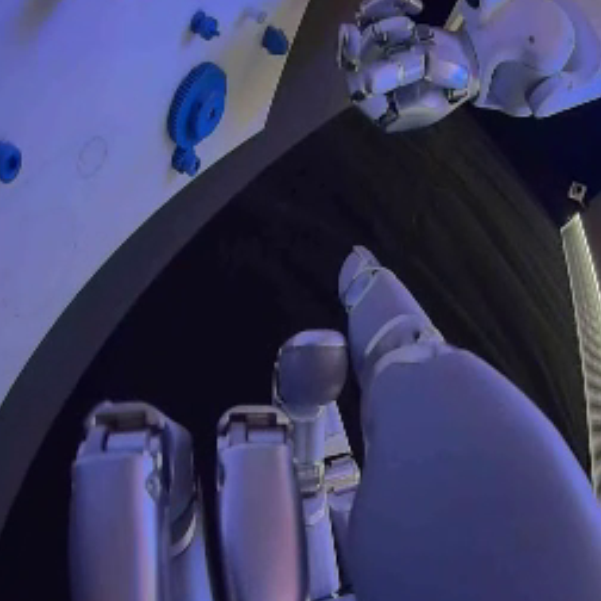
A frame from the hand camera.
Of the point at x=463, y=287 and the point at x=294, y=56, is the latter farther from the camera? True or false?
False

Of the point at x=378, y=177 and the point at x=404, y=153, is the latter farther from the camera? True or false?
True

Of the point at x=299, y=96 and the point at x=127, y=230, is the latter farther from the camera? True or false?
False

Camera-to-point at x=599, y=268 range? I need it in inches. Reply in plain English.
About 67.2 inches.

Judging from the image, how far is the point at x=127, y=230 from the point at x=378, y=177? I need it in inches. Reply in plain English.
Estimated: 41.4 inches.

